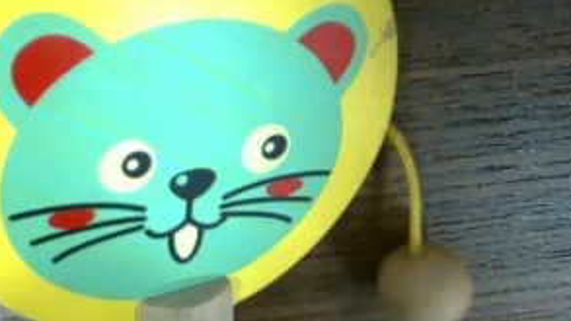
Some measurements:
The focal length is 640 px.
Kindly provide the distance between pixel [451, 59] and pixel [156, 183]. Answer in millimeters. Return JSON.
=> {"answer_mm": 41}
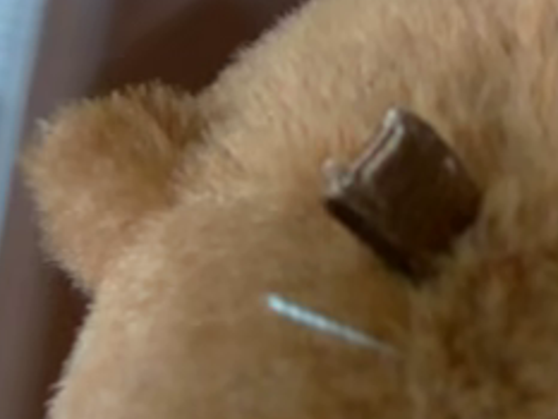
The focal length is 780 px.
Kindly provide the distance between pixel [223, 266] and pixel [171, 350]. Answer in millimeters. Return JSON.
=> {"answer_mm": 8}
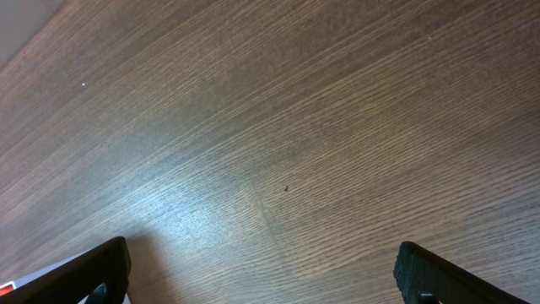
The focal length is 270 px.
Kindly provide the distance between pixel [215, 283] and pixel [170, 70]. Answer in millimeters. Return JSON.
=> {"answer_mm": 216}
